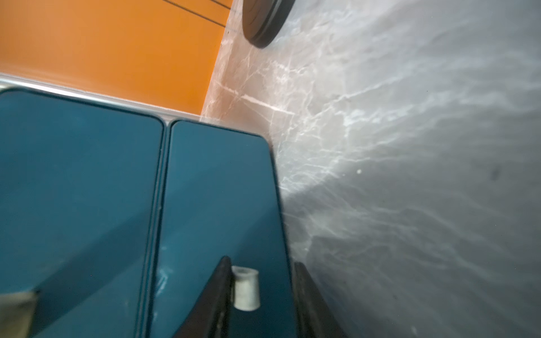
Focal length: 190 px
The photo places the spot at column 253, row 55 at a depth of 22.0cm.
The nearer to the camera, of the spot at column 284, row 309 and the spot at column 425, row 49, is the spot at column 425, row 49.
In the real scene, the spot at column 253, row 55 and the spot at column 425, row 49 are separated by 18.8cm, point to point.
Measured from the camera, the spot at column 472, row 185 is 5.2cm away.
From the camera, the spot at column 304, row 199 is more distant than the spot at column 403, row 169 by 4.6cm.
